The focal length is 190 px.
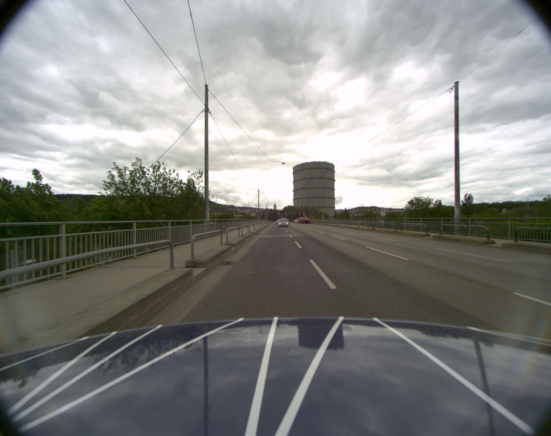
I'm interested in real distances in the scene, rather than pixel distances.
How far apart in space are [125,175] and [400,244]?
59.1ft

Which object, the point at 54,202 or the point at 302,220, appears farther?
the point at 302,220

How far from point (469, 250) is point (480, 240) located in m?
4.74

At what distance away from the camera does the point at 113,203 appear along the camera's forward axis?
47.4 ft

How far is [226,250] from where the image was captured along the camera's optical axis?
821cm

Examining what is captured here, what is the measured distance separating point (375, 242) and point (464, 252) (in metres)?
4.00

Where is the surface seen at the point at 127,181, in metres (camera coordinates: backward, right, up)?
(-12.21, -9.44, 2.45)

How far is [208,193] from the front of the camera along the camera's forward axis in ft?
49.9

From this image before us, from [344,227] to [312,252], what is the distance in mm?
23314

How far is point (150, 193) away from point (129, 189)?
4.84ft

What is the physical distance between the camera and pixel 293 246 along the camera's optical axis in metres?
10.7

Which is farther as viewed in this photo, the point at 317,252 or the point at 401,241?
the point at 401,241

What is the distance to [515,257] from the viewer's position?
24.9 feet

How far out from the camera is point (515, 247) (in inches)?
341

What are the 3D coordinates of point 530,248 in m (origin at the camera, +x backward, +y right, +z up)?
(-8.14, 10.68, -1.21)

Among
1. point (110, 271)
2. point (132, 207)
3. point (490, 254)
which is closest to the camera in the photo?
point (110, 271)

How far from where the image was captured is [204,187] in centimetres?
1517

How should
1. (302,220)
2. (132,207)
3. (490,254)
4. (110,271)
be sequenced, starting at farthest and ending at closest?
(302,220)
(132,207)
(490,254)
(110,271)

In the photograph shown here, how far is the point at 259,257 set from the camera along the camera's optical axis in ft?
27.2

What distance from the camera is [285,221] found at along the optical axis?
36578 mm

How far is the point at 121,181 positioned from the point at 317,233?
15700mm

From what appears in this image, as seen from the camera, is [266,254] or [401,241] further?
[401,241]

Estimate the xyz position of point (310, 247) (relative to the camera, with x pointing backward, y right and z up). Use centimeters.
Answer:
(-1033, 180, -146)
